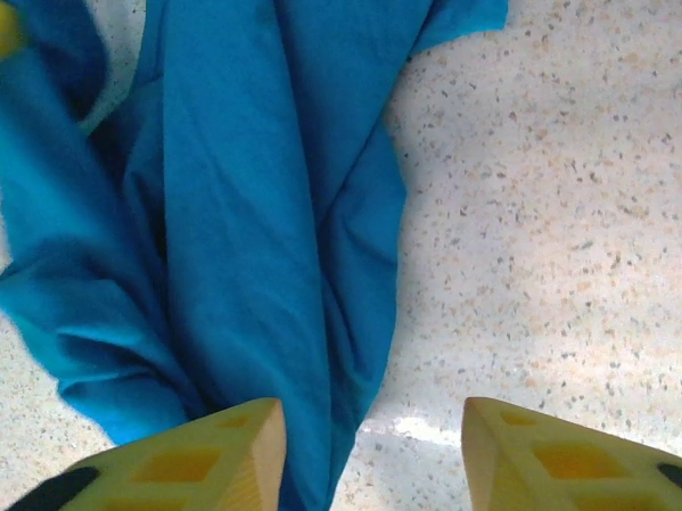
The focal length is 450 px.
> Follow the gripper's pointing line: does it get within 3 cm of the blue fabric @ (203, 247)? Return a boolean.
false
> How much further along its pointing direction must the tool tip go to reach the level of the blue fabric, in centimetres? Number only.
8.7
